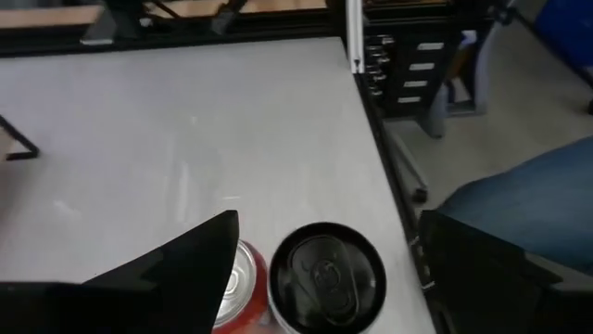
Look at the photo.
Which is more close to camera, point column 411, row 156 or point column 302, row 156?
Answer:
Point column 302, row 156.
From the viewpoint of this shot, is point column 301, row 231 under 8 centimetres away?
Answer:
No.
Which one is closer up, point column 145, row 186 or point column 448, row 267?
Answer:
Point column 448, row 267.
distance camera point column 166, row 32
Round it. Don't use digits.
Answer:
Fifty-three centimetres.
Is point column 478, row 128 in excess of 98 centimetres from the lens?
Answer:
Yes.
